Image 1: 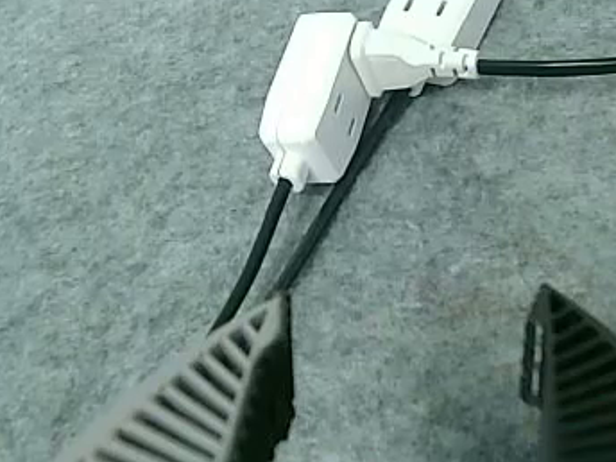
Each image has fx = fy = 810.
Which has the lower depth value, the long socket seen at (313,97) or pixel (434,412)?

Of the long socket seen at (313,97) and pixel (434,412), the shallower in depth is pixel (434,412).

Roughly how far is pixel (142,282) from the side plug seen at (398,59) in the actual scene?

In the real scene, pixel (142,282) and the side plug seen at (398,59) are separated by 0.106 m, point to point.

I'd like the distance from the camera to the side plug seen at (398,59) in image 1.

From where the picture was taken, the side plug seen at (398,59) in image 1 is about 0.242 m away.

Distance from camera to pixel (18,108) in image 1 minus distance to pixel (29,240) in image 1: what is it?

Relative to pixel (29,240) in image 1, pixel (18,108) in image 1 is further back by 0.048 m.

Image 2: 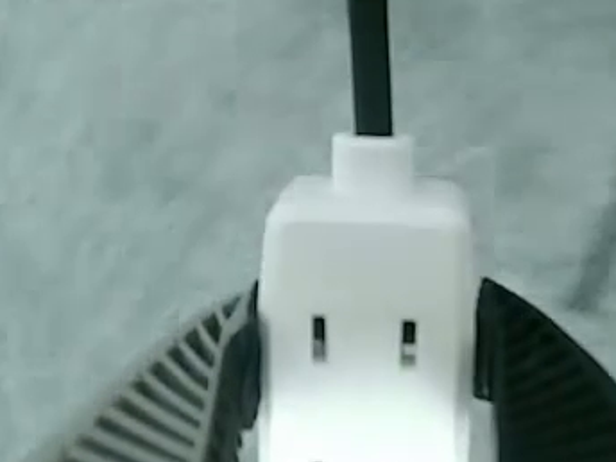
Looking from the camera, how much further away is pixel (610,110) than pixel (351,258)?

Measured from the camera, pixel (610,110) sits behind pixel (351,258) by 0.109 m.

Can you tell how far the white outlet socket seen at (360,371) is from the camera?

The distance from the camera to the white outlet socket seen at (360,371) comes out to 0.116 m.

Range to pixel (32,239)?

The scene depth at pixel (32,239) is 0.318 m.

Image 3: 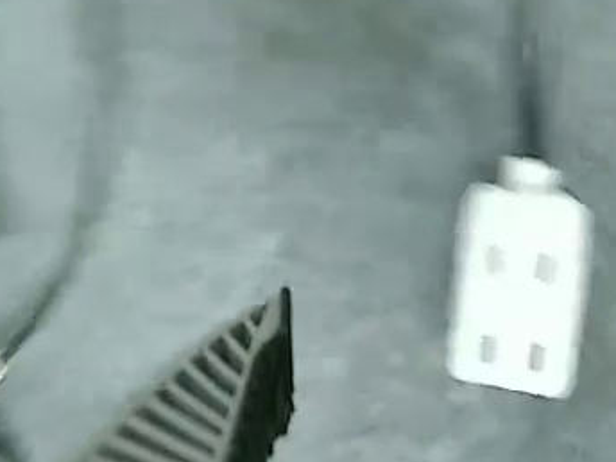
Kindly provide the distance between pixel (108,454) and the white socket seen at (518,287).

Measured point to point, pixel (108,454) and the white socket seen at (518,287) are 0.135 m apart.

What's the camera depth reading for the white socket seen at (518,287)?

The distance from the camera to the white socket seen at (518,287) comes out to 0.205 m.

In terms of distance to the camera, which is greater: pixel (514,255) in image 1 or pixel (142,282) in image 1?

Given pixel (514,255) in image 1 and pixel (142,282) in image 1, the farther one from the lens is pixel (142,282) in image 1.

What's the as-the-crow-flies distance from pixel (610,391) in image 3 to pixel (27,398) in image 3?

The vector from pixel (610,391) in image 3 to pixel (27,398) in image 3 has a length of 0.189 m.

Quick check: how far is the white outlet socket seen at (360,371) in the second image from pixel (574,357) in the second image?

The Euclidean distance from the white outlet socket seen at (360,371) in the second image to pixel (574,357) in the second image measures 0.030 m.

